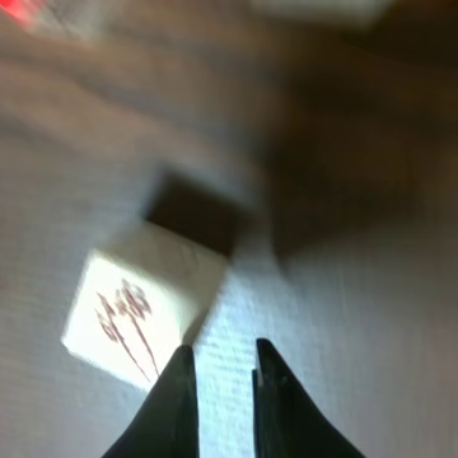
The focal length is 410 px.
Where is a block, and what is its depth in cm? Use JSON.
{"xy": [153, 277], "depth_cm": 9.4}
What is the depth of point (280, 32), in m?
0.101
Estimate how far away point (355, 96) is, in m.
0.102
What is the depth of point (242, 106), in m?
0.107
